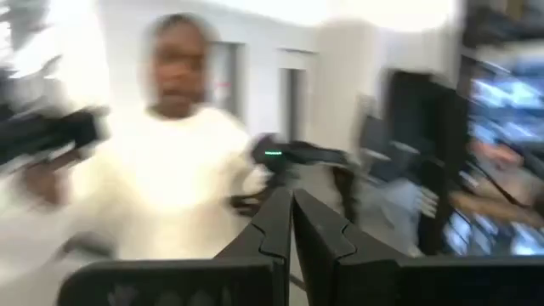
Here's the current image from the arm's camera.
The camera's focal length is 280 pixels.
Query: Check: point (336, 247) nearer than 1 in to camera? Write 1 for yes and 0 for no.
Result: 0
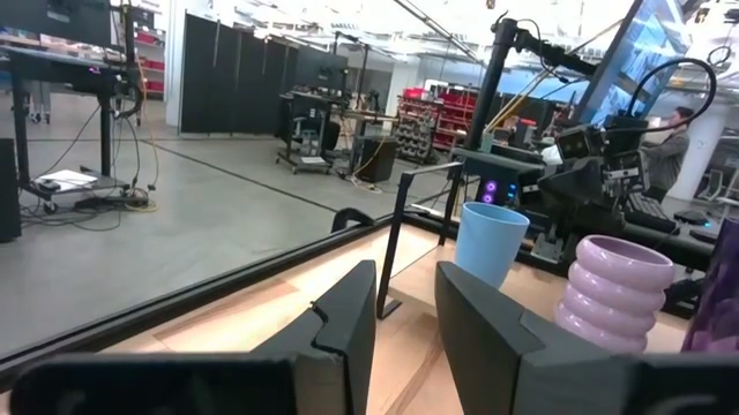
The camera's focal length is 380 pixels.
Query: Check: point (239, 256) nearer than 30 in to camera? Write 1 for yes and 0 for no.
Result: 0
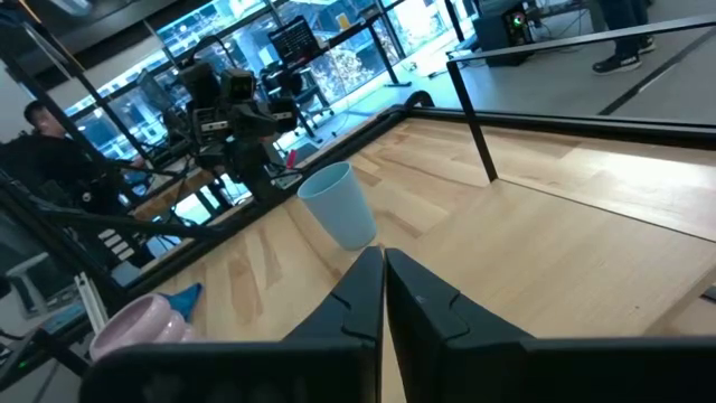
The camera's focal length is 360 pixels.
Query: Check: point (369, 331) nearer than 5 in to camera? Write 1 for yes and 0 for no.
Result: 1
